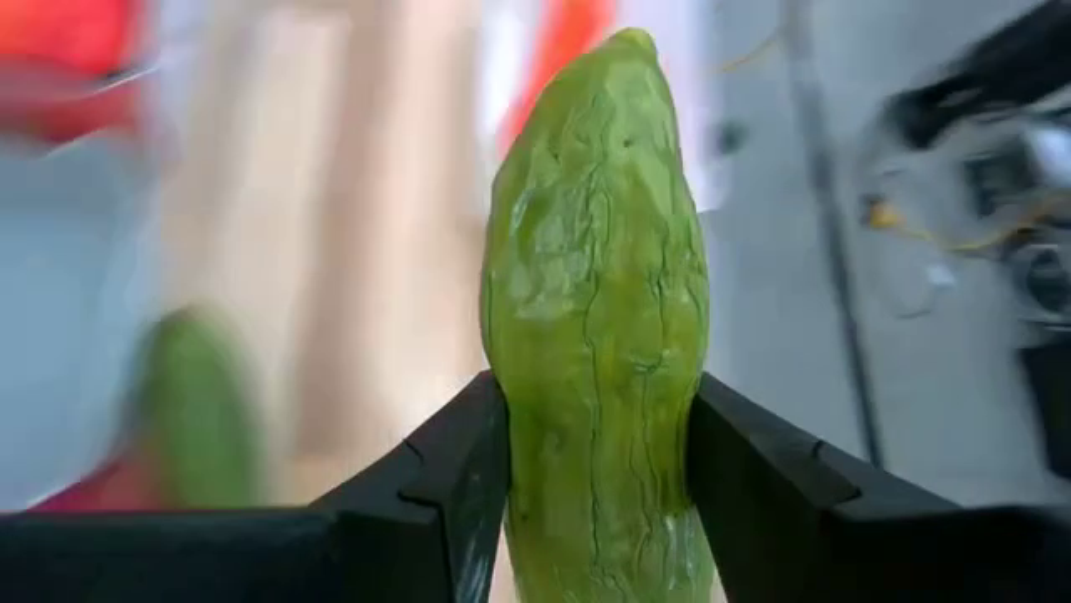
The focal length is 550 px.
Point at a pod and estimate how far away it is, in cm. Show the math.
Location: (598, 302)
Endpoints: (481, 320), (708, 314)
Span in the image = √((708 − 481)² + (320 − 314)²) = 227 px
Actual span ≈ 3.9 cm
Distance = focal length × actual span ÷ span in the image = 550 × 3.9 ÷ 227 = 9.4 cm
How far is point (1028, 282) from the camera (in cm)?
208.2
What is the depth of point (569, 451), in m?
0.092
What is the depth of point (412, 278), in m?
0.325
